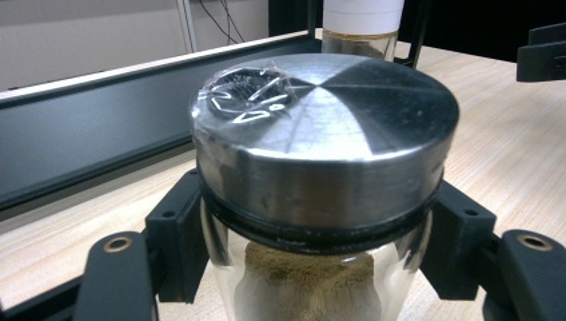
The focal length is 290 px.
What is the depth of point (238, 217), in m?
0.062
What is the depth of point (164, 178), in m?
0.199
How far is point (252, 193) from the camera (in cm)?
5.6
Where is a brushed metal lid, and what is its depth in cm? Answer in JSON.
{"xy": [323, 129], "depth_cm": 5.8}
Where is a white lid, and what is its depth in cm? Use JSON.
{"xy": [354, 16], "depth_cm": 18.9}
